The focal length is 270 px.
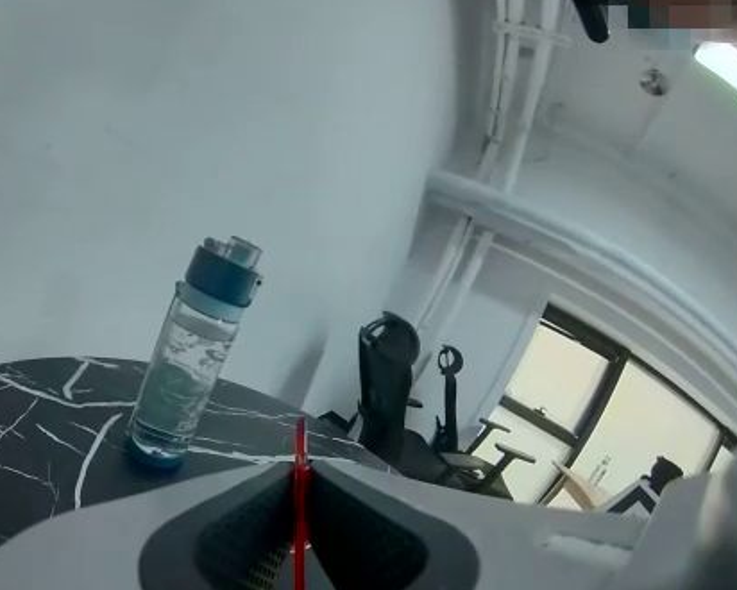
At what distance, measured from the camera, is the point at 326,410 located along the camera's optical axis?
2.065m

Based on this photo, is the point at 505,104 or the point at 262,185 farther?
the point at 505,104

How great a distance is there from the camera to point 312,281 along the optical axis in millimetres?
1041

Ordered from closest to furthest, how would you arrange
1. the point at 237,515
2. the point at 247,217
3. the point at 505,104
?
the point at 237,515, the point at 247,217, the point at 505,104

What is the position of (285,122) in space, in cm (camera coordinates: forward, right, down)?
(60.7, -18.7, -44.2)

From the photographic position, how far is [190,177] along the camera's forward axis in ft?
1.441

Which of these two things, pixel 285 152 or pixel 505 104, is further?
pixel 505 104

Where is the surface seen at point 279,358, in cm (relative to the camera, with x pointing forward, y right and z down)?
(106.5, -36.5, 26.7)

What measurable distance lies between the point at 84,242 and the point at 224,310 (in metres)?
0.349

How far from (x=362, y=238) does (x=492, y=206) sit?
104.5 centimetres

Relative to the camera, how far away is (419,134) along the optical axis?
143.3 cm

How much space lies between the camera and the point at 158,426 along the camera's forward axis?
19.4 cm

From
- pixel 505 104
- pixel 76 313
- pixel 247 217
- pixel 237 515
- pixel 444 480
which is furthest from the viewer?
pixel 505 104

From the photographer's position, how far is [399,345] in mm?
1084

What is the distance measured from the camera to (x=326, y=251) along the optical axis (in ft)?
3.427

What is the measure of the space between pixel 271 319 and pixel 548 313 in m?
2.246

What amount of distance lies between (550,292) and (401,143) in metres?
1.594

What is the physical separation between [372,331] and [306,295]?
0.306m

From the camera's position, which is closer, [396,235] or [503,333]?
[396,235]

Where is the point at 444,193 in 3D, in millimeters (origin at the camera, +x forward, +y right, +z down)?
(1928, 553, -715)

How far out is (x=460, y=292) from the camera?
1.959 metres

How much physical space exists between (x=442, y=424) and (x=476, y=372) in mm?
530

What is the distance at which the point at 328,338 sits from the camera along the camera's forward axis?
1441 mm
